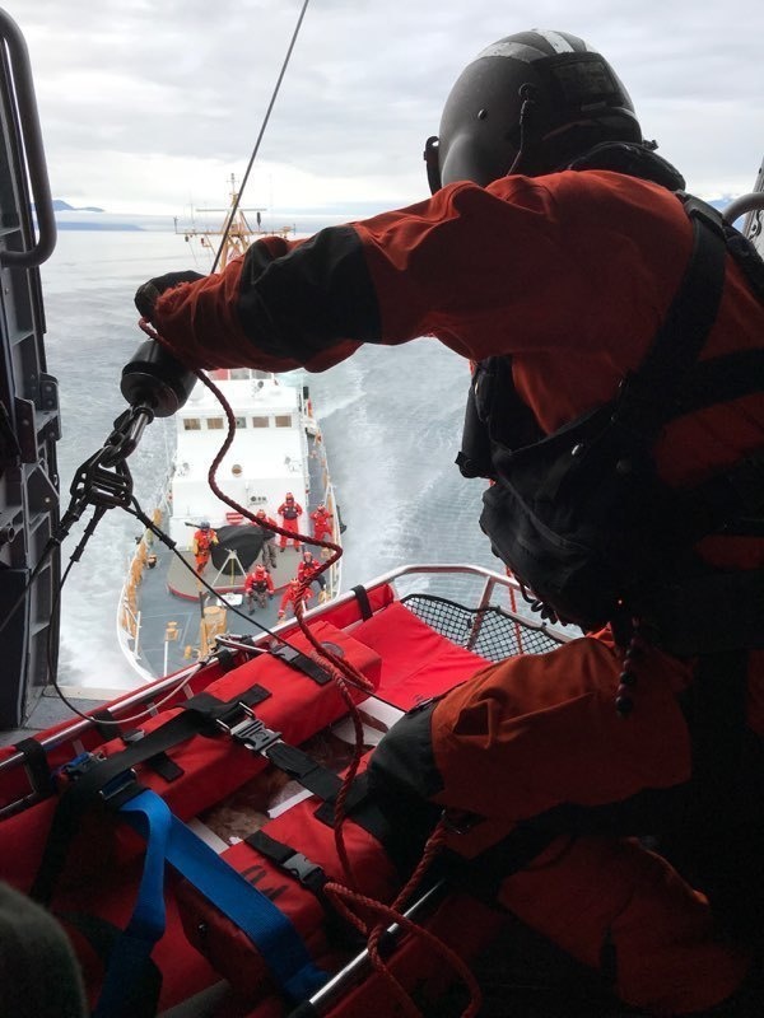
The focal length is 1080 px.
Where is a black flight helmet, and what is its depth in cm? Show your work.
Position in the image: (529, 111)
Edge pixels: (424, 154), (615, 75)
Apparent span = √((615 - 424)² + (154 - 75)²) = 207 px
True span ≈ 29.0 cm
Distance = focal length · true span / apparent span = 1080 · 29.0 / 207 = 151.3 cm
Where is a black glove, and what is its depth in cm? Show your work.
Position in the image: (158, 289)
Edge pixels: (135, 306), (198, 272)
Apparent span = √((198 - 135)² + (306 - 272)²) = 72 px
True span ≈ 9.1 cm
Distance = focal length · true span / apparent span = 1080 · 9.1 / 72 = 136.5 cm
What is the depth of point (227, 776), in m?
1.753
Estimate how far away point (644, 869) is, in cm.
158.0
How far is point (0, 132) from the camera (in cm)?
193.7
